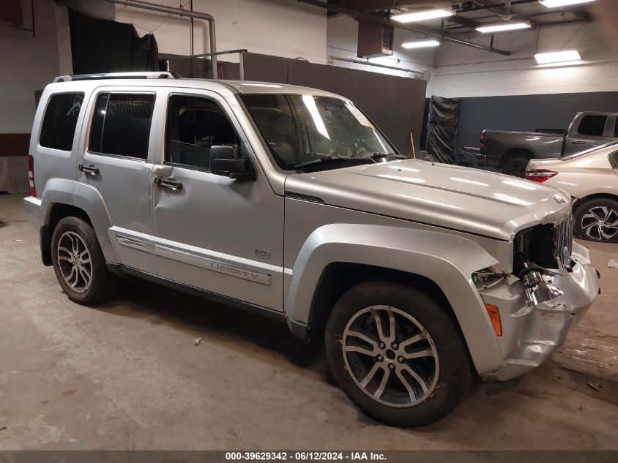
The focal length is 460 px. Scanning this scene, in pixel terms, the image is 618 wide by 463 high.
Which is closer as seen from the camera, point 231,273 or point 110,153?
point 231,273

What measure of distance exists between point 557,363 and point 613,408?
54 cm

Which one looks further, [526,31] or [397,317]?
[526,31]

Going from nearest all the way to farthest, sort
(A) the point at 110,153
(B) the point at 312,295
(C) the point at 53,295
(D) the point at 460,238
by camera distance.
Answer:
1. (D) the point at 460,238
2. (B) the point at 312,295
3. (A) the point at 110,153
4. (C) the point at 53,295

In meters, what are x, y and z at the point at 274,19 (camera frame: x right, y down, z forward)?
(-0.79, -4.93, 10.77)

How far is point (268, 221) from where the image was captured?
116 inches

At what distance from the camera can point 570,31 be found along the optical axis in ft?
51.7

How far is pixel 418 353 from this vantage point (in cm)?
249

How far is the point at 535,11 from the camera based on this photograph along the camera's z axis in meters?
14.4

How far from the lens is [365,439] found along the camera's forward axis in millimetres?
2566

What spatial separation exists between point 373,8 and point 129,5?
5369 mm

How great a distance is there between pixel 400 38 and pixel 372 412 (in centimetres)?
1740

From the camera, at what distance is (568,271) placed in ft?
8.94

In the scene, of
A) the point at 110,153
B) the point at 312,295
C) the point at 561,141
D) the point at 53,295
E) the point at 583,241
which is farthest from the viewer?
the point at 561,141

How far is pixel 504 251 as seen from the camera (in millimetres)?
2245

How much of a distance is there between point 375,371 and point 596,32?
17237mm

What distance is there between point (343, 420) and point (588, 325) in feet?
8.65

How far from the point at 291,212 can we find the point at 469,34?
17.6 metres

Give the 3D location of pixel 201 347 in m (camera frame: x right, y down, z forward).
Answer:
(-0.84, 0.90, 3.62)

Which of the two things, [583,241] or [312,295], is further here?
[583,241]

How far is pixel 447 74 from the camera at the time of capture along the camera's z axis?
19.5 meters

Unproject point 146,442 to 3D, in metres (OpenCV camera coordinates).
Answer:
(-0.89, 1.16, 2.54)

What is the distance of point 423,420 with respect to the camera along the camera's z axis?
8.39 feet
